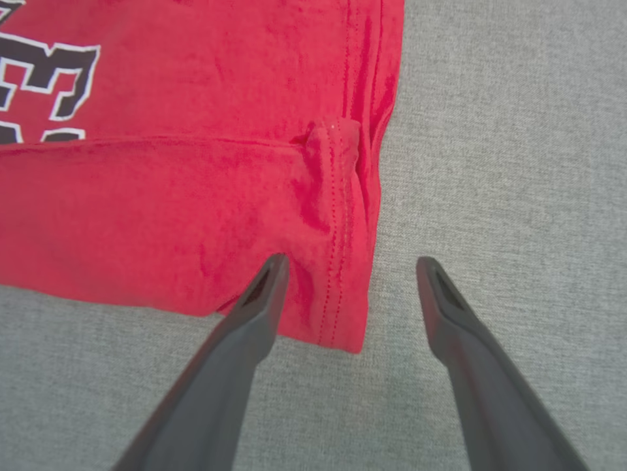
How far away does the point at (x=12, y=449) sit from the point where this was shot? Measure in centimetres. 14.6 centimeters
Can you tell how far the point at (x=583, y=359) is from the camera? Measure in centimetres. 12.5 centimeters
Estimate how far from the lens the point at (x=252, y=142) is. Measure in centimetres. 14.5 centimeters
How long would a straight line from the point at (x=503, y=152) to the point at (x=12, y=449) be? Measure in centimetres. 26.1 centimeters
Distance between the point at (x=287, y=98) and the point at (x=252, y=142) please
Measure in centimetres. 2.7 centimeters
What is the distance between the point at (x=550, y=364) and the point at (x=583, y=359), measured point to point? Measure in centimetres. 1.5 centimeters
